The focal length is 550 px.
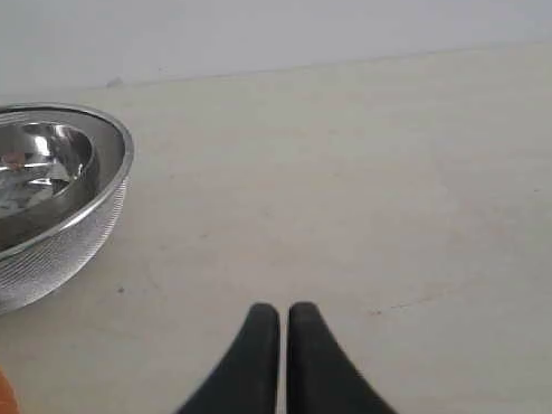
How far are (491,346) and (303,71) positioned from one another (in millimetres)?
444

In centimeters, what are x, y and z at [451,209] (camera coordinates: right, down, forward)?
(13.4, 0.2, 41.6)

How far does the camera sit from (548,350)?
302 millimetres

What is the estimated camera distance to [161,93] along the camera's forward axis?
0.658 metres

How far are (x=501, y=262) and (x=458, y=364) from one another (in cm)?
9.2

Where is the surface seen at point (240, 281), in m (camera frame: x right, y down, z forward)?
(-0.024, 0.050, 0.374)

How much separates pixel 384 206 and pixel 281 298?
0.404 ft

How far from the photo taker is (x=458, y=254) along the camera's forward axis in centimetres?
37.2

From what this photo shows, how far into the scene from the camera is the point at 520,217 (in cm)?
39.9

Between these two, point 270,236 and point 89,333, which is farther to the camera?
point 270,236

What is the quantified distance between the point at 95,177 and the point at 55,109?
0.112m

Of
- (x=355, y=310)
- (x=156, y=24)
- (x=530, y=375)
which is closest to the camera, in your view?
(x=530, y=375)

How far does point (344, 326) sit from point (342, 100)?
0.322 meters

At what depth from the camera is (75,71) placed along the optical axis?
677 mm

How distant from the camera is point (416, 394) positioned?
28.8cm

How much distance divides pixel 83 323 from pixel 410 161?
0.957ft

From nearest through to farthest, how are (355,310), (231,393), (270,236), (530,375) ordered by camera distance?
(231,393), (530,375), (355,310), (270,236)

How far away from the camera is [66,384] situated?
0.319 meters

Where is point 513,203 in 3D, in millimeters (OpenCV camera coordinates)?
(180, -3, 414)

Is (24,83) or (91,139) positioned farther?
(24,83)

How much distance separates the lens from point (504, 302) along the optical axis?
13.11 inches

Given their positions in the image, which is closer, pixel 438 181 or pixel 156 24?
pixel 438 181

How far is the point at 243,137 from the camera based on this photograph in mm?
547
